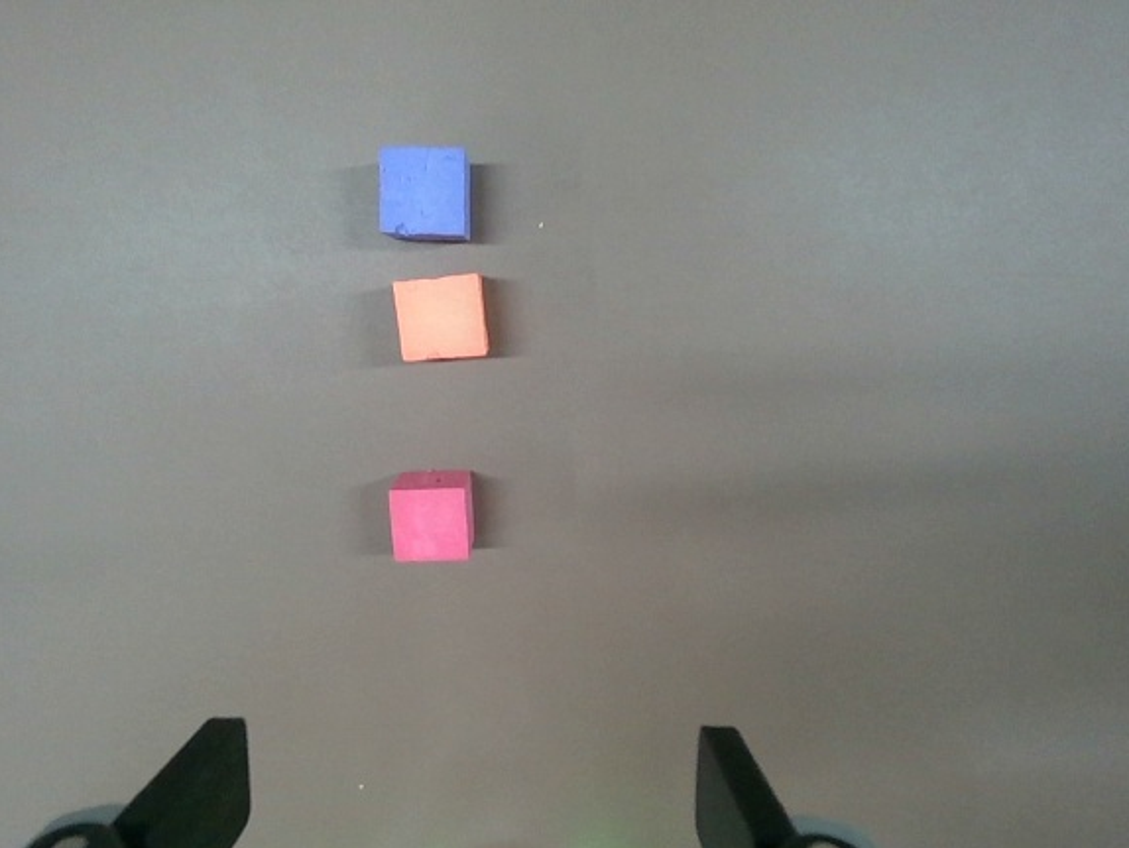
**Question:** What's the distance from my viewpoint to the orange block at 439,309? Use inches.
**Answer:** ~22.0 in

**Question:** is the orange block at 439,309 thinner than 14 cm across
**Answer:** Yes

